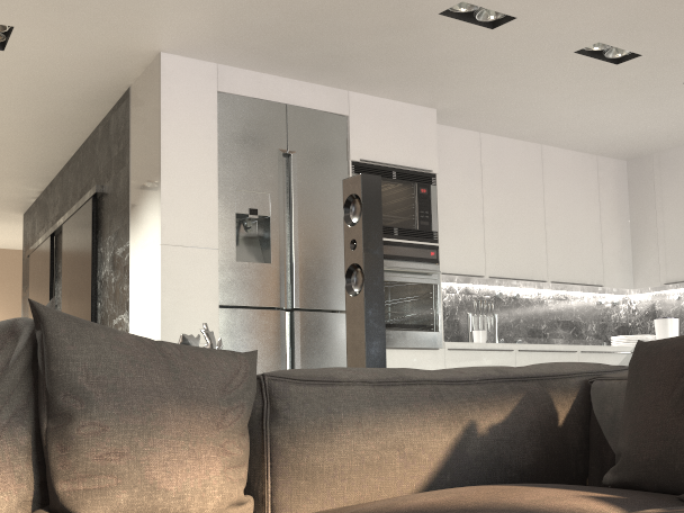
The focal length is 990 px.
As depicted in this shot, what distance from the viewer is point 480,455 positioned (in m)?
2.14

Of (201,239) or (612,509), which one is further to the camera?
(201,239)

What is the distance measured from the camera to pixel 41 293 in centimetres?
815

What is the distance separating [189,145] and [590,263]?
3.46 meters

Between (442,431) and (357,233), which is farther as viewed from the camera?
(357,233)

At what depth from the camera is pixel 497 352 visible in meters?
6.40

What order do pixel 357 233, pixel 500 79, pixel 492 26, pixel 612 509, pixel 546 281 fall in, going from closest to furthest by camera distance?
pixel 612 509 < pixel 357 233 < pixel 492 26 < pixel 500 79 < pixel 546 281

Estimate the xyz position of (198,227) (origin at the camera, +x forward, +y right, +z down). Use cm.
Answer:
(529, -76, -15)

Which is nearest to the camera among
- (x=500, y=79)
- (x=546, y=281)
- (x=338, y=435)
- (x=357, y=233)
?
(x=338, y=435)

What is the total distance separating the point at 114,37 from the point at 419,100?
198cm

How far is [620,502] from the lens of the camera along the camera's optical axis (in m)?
1.60

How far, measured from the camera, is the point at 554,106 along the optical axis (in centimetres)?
636

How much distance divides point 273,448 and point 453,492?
0.40 meters

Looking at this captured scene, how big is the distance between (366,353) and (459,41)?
2877mm

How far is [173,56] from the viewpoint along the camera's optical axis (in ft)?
17.6

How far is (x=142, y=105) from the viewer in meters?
5.60

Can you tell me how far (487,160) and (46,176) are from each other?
11.6 feet

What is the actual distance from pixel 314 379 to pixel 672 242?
5897 mm

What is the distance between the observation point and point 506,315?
7.30 meters

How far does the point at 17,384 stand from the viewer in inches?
65.9

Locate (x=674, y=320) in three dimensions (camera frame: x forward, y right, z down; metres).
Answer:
(7.41, 2.53, 0.48)

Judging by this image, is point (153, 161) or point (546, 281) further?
point (546, 281)

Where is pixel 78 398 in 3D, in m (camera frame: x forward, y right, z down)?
(1.63, -0.43, 0.23)
